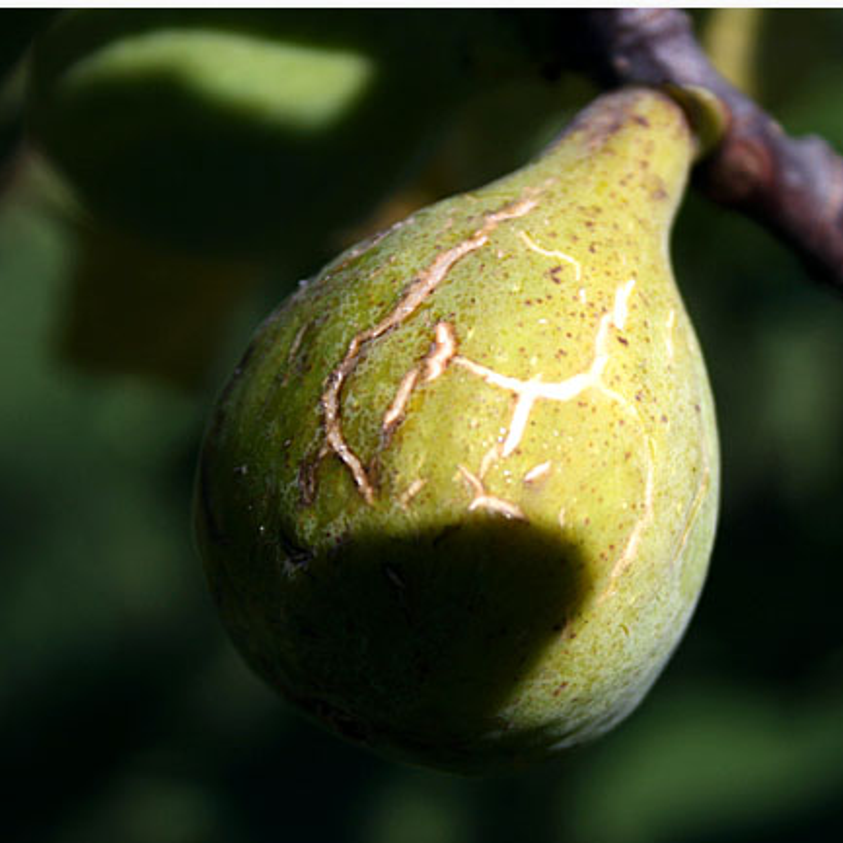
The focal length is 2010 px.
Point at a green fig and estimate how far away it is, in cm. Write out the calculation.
Position in the image: (476, 462)
Opposite edges: (359, 736), (639, 88)
Size in pixels = √((639 − 359)² + (736 − 88)²) = 706 px
Actual size ≈ 6.0 cm
Distance from the camera = focal length × actual size ÷ size in pixels = 2010 × 6.0 ÷ 706 = 17.1 cm
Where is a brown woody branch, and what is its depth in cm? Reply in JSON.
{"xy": [822, 215], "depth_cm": 20.0}
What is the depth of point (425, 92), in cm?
21.4
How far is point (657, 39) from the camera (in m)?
0.195
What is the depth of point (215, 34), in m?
0.209
